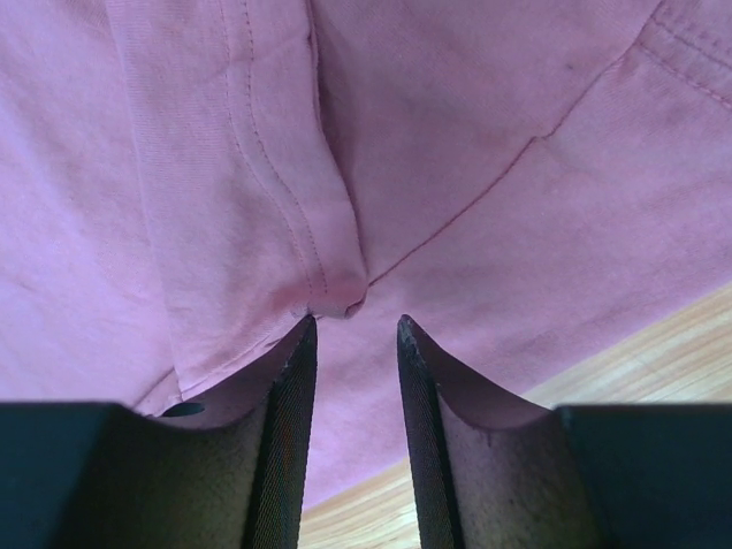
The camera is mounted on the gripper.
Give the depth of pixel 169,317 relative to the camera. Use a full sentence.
The image puts pixel 169,317 at a depth of 0.164 meters.
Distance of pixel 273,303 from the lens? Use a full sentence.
Pixel 273,303 has a depth from the camera of 0.163 meters.
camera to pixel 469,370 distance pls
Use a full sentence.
Along the camera's viewing axis, pixel 469,370 is 0.102 meters out.
